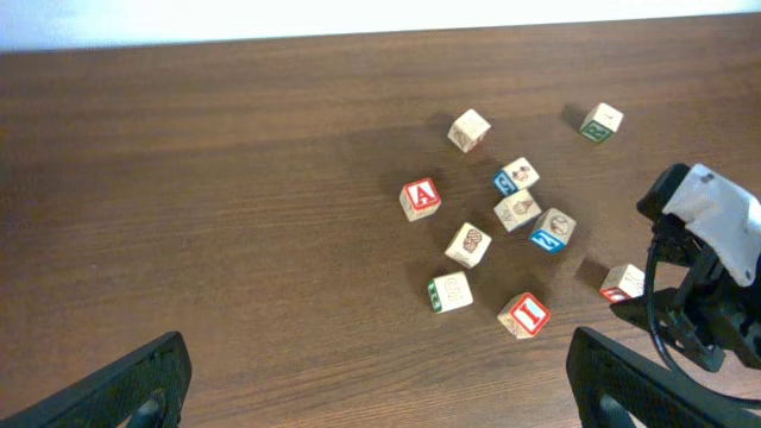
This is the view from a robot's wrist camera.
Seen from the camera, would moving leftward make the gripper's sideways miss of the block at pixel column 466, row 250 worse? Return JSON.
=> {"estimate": "yes"}
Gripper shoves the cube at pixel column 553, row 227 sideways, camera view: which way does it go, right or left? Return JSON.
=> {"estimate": "right"}
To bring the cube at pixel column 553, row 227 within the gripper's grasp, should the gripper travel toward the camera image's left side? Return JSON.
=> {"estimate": "no"}
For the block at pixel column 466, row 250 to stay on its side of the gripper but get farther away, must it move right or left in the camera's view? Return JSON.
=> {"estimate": "right"}
